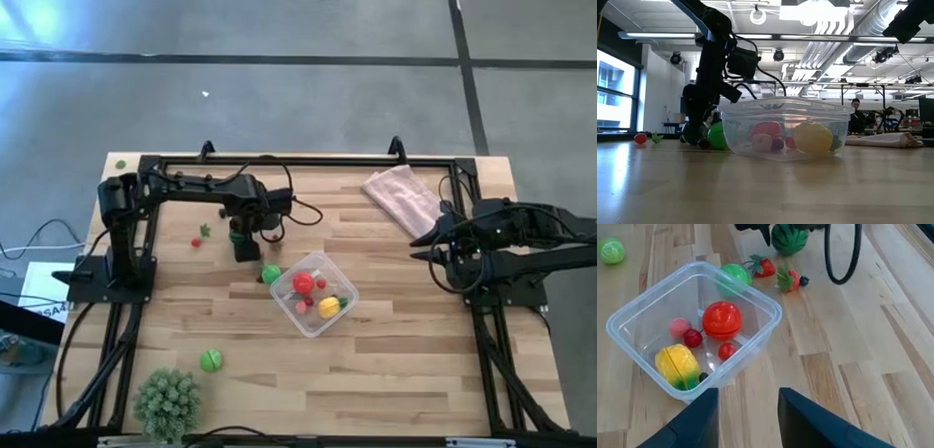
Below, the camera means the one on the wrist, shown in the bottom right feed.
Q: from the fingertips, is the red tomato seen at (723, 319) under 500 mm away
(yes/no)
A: yes
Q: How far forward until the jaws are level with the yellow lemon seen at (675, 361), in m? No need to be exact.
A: 0.23
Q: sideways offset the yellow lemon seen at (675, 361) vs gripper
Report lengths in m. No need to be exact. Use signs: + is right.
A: -0.07
